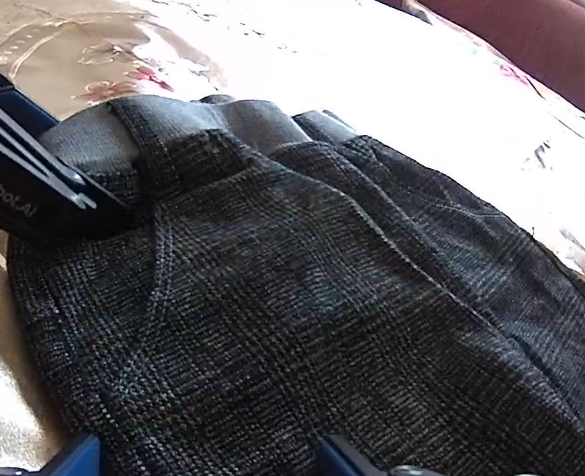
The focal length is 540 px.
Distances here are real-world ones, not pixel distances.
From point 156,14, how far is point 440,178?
12.57 inches

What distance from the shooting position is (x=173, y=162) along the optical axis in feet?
0.734

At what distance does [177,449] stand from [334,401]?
5.3 centimetres

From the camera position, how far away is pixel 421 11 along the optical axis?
6.107ft

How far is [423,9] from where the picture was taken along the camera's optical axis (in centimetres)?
188.8

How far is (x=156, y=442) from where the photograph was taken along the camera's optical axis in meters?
0.140

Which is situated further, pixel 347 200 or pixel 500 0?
pixel 500 0

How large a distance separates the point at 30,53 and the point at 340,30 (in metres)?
0.495

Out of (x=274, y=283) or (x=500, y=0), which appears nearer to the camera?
(x=274, y=283)

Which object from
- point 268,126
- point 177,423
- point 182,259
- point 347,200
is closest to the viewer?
point 177,423

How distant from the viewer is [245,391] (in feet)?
0.529

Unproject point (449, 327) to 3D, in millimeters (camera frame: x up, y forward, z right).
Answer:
(-32, 201, 60)

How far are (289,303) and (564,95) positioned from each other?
2.065 metres

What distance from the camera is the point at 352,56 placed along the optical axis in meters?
0.638

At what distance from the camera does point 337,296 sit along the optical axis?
19.7 cm

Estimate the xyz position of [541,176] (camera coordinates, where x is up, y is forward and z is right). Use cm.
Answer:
(7.0, 53.0, 26.0)

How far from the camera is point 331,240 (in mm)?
217

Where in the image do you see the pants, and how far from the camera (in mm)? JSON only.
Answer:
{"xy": [327, 299], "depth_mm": 194}
